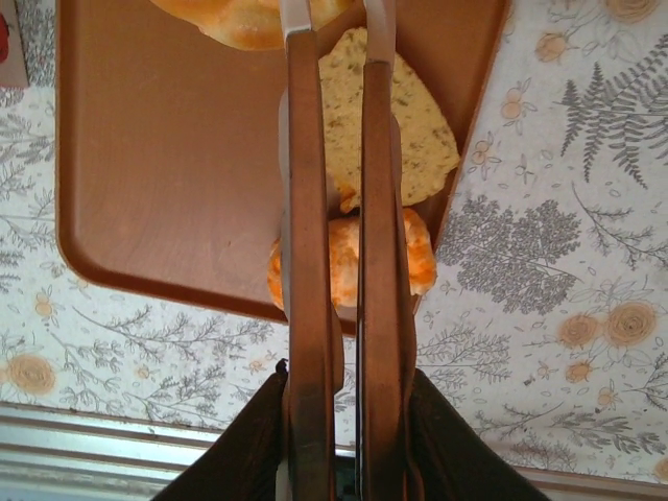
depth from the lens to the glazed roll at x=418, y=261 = 0.260 meters
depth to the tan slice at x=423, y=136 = 0.253 meters
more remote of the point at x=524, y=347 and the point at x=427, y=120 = the point at x=524, y=347
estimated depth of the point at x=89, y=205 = 0.292 meters
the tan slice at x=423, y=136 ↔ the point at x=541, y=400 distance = 0.248 meters
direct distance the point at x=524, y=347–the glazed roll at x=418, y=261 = 0.140 meters
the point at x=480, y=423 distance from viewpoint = 0.350 meters
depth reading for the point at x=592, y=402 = 0.343 meters
